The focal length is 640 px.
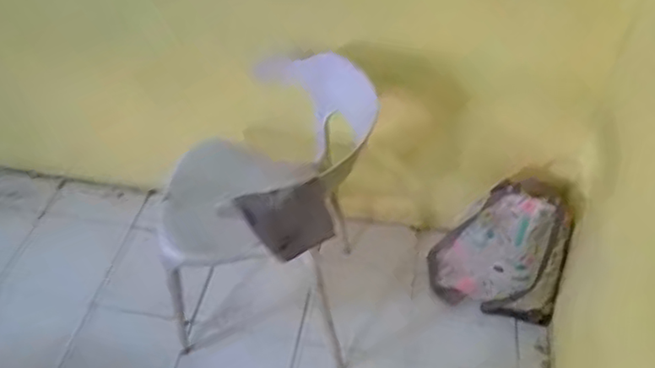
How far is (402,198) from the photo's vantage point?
6.784ft

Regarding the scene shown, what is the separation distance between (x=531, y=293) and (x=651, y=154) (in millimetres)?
479

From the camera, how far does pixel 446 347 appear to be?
1.75 metres

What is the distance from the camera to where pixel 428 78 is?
5.993 feet

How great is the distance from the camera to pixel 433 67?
179.7cm

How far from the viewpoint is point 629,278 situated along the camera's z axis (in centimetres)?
153.4

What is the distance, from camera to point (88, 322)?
1528 mm

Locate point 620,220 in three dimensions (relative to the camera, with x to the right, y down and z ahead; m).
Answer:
(0.737, 0.092, 1.615)

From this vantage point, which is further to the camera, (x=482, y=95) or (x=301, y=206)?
(x=482, y=95)

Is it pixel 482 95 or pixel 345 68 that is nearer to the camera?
pixel 345 68

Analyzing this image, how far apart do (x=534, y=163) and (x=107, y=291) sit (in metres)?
1.26

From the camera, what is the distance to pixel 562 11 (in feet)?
5.30

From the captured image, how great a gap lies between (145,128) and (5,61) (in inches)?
22.04

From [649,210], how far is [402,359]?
72.1 centimetres

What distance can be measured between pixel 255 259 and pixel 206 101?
45.2 centimetres

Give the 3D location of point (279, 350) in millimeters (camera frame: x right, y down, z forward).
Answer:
(-125, 436, 1680)

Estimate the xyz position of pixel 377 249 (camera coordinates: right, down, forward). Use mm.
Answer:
(156, 203, 1994)

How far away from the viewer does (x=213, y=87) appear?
1632 mm

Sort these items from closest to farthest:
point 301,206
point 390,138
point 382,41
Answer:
point 301,206
point 382,41
point 390,138

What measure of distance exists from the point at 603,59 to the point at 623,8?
150 millimetres

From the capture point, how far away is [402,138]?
1955 mm

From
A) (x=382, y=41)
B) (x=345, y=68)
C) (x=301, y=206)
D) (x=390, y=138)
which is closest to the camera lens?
(x=301, y=206)

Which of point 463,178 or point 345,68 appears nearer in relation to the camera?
point 345,68
